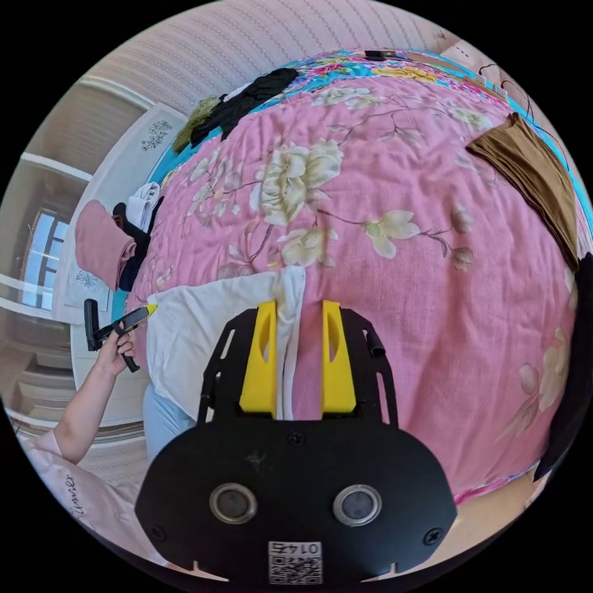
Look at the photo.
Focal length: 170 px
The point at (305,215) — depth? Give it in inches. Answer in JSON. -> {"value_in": 9.1}
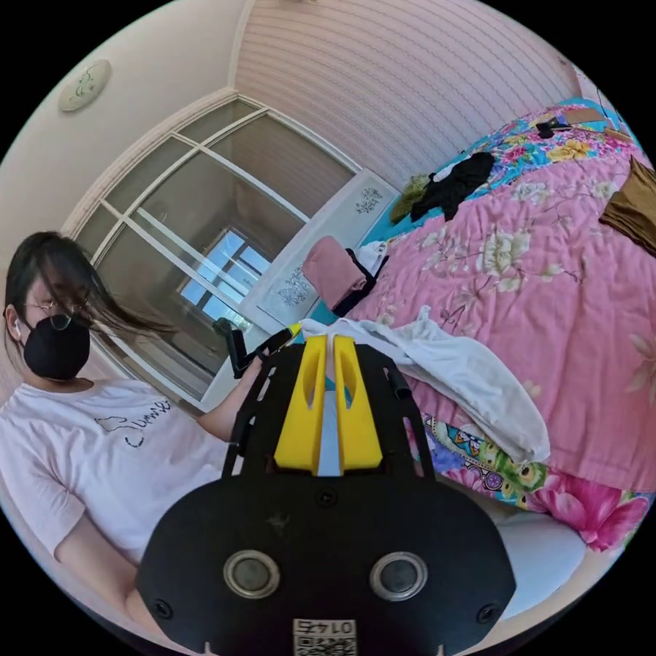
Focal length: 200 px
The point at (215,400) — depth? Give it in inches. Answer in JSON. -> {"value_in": 66.9}
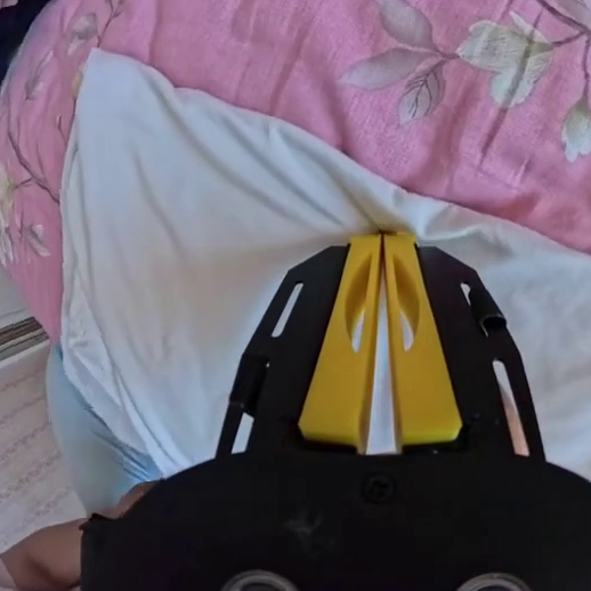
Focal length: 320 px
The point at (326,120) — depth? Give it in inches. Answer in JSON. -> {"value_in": 6.1}
